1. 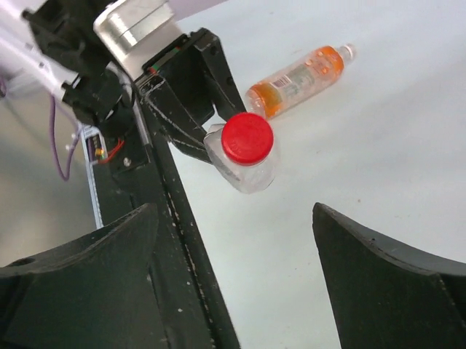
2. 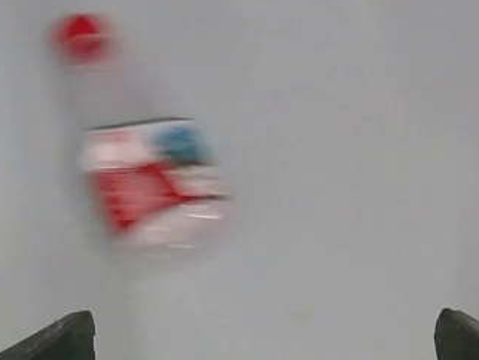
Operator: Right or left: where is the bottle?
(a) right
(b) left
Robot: b
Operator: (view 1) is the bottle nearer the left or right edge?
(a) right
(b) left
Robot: a
